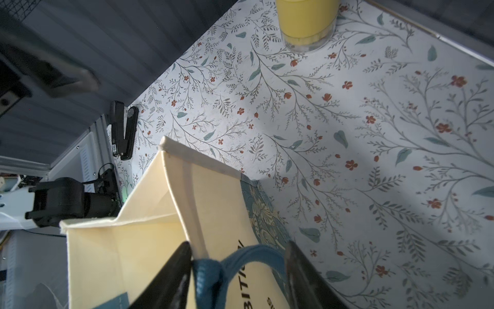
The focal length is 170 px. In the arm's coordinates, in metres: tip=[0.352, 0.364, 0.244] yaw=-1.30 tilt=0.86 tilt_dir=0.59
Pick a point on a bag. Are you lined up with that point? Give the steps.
Bag: at (182, 206)
Spot straight below the gripper: (284, 229)
Error right in the image ~ -0.029 m
Error up in the image ~ 0.020 m
Image right, in the arm's axes = (cos(yaw), sin(yaw)) = (cos(-1.30), sin(-1.30)) = (0.267, -0.964)
Image up, in the arm's axes = (-sin(yaw), cos(yaw)) = (0.964, 0.267)
Move = error right * image right + error up * image up = -0.029 * (0.267, -0.964) + 0.020 * (0.964, 0.267) = (0.012, 0.033) m
Target = tip + move = (0.352, 0.364) + (0.012, 0.033) = (0.364, 0.397) m
Length of the move = sqrt(0.012**2 + 0.033**2) = 0.035 m
Lined up (within 0.02 m)? 0.035 >= 0.02, so no
